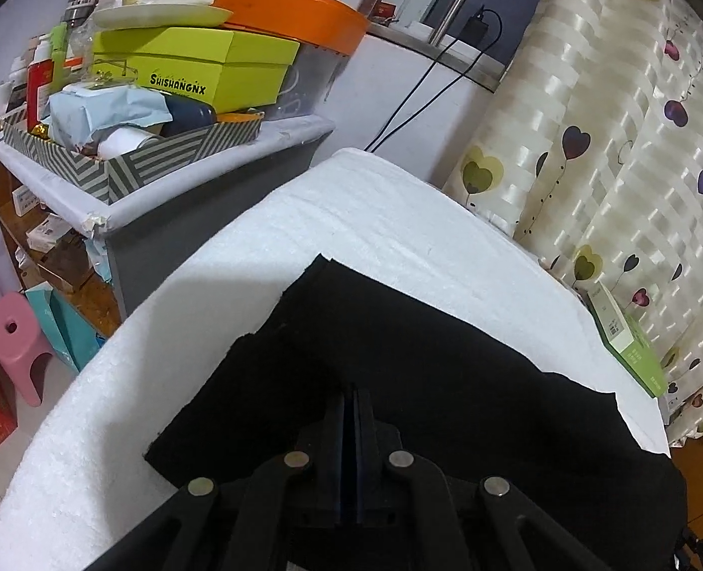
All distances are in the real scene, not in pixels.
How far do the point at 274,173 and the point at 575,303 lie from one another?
514 mm

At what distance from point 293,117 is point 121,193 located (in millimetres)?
356

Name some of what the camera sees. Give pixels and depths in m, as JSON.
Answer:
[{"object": "table", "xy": [376, 223], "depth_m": 0.261}]

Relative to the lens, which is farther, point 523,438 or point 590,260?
point 590,260

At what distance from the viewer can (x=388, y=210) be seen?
291 mm

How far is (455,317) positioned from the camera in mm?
215

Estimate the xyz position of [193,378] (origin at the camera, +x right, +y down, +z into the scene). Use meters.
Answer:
(-0.065, 0.037, 0.111)

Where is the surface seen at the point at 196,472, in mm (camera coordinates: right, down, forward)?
(-54, 63, 83)

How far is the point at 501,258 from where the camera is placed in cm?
34.8

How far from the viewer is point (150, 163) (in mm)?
192

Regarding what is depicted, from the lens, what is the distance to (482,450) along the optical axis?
13.3 centimetres

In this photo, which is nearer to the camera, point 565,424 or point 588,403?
point 565,424

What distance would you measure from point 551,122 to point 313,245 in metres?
0.39

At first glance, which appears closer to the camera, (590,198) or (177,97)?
(177,97)

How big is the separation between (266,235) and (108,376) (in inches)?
5.02

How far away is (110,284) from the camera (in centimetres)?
39.1

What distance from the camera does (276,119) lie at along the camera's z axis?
413mm

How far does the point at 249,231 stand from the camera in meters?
0.19
